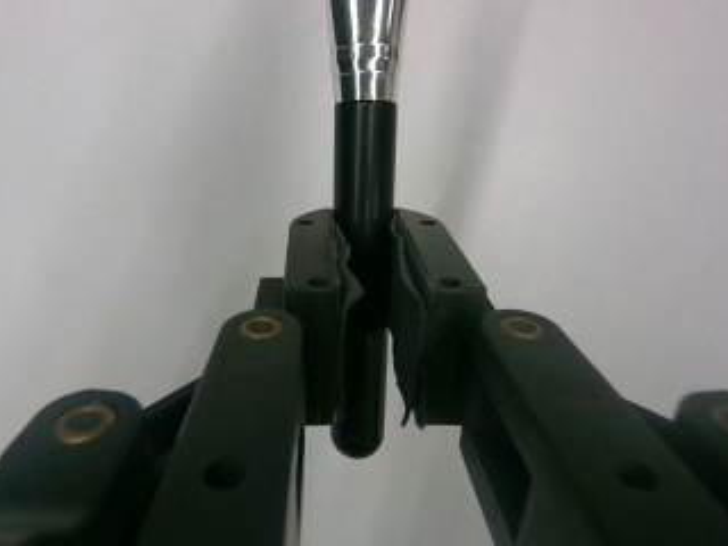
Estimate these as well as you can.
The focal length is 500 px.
1. How far into the scene is the spot at pixel x=676, y=287, counting from the camera? Tell me briefly.
17.5 cm.
2. Locate a black handle with one point. It may not be in the frame, in which case answer 'missing'.
x=365, y=171
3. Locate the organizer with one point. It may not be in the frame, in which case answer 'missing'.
missing
